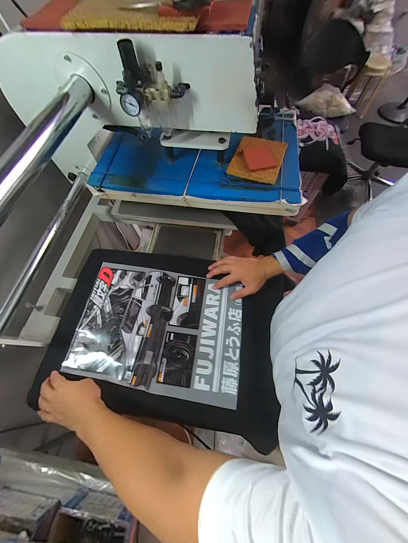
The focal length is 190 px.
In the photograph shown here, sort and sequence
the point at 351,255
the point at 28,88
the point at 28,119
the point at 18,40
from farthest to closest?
the point at 28,119 > the point at 28,88 > the point at 18,40 > the point at 351,255

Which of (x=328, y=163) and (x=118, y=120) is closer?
(x=118, y=120)

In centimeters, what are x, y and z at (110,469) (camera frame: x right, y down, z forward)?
(-12.8, 27.2, 26.6)

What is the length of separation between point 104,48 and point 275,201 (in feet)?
1.57

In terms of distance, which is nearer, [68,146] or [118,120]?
[118,120]

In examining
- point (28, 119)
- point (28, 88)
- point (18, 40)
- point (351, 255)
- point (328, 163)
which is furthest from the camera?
point (328, 163)

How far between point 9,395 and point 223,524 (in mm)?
777

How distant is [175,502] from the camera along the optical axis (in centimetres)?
21.3

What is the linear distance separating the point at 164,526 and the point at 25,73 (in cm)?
85.0

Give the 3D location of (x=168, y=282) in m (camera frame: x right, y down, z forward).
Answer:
(-0.100, 0.033, 0.554)

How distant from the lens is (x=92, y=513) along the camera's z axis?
0.41 meters

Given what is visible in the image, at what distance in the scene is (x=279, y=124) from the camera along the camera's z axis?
646 millimetres

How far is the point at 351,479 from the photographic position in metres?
0.14

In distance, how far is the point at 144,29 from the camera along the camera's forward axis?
34.9 cm

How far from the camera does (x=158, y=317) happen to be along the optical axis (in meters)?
0.51

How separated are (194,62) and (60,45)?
27.2 centimetres

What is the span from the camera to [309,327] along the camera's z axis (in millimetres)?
276

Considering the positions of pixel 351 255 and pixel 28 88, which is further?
pixel 28 88

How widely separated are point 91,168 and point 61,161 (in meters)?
0.09

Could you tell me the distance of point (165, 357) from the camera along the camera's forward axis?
47.2 centimetres

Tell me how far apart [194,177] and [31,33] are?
411 millimetres

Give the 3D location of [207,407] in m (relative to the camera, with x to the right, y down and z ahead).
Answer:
(0.009, 0.300, 0.428)

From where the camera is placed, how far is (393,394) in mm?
147
